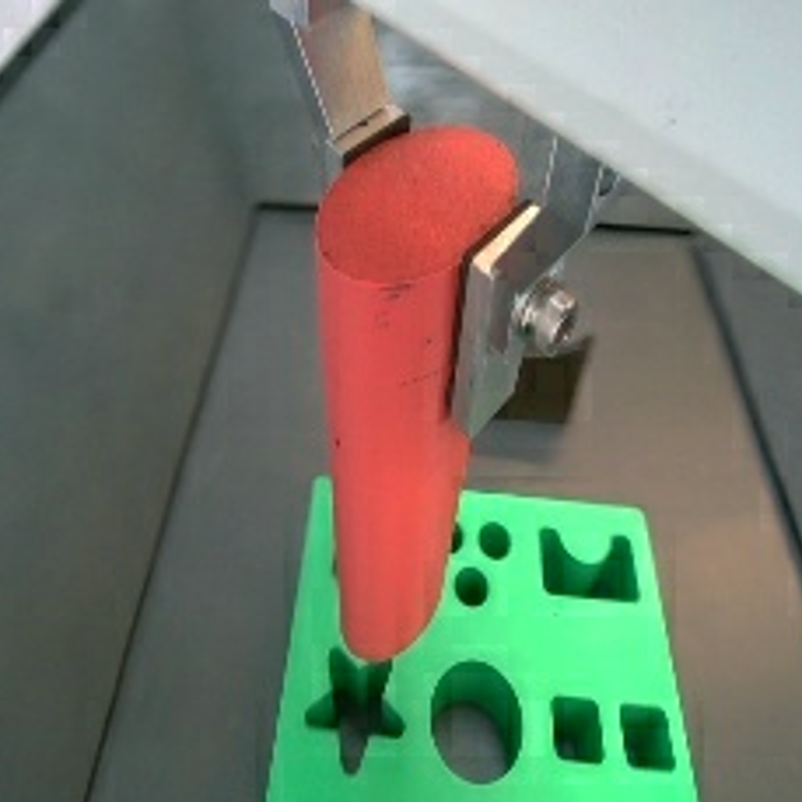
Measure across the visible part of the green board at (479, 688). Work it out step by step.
Real span ≈ 22.6 cm
Endpoints: (285, 688), (674, 688)
Span in the image = 674 - 285 = 389 px
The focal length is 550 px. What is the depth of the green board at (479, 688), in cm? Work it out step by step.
Depth = focal length · real span / span in the image = 550 · 22.6 / 389 = 32.0 cm
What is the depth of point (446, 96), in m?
0.61
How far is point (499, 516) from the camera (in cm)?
37.3
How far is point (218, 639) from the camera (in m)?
0.38
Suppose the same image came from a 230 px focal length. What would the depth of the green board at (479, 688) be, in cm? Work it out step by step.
Depth = focal length · real span / span in the image = 230 · 22.6 / 389 = 13.4 cm
